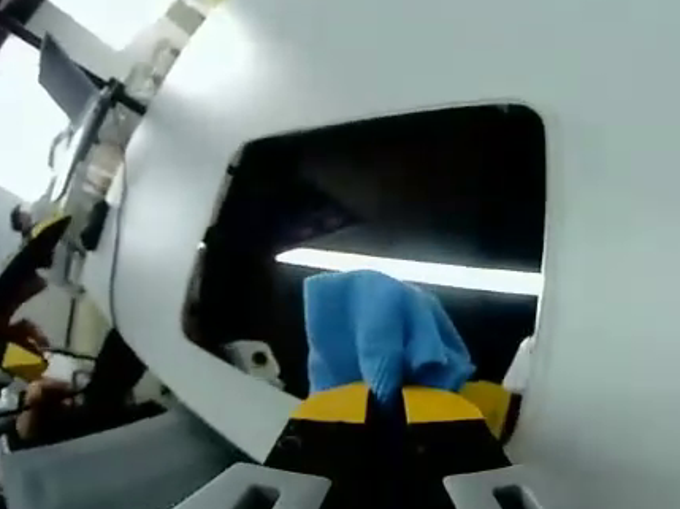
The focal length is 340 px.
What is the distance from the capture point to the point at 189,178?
1.024ft

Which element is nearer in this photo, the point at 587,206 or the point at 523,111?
the point at 587,206

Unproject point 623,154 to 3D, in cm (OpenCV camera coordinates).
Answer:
(12.1, -4.2, 10.0)

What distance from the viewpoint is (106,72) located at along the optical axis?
3.02 metres

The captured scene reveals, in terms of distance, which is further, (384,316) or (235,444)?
(235,444)

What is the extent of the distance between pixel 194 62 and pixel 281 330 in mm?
572

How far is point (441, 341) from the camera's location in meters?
0.11

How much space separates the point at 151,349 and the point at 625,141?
364 mm

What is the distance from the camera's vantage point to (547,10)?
0.14 meters

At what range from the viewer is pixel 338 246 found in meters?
0.17

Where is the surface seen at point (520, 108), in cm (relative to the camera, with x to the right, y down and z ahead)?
(8.5, -6.9, 13.0)

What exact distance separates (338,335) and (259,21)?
1.538 feet

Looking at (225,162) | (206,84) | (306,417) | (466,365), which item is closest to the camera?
(306,417)

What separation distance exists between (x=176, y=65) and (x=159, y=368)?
66.3 cm

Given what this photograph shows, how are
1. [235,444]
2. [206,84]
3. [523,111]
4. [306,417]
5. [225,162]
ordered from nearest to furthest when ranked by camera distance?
[306,417] < [523,111] < [235,444] < [225,162] < [206,84]

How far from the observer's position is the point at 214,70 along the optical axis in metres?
0.40

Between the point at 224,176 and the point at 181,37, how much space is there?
4.71 m

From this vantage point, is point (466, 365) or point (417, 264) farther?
point (417, 264)

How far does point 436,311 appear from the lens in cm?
11.5

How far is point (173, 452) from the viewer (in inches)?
7.11

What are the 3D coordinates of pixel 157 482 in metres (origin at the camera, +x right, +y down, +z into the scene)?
(-0.124, 0.152, 0.159)

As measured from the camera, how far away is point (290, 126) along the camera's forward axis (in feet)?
0.77

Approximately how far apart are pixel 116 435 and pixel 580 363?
0.27 m
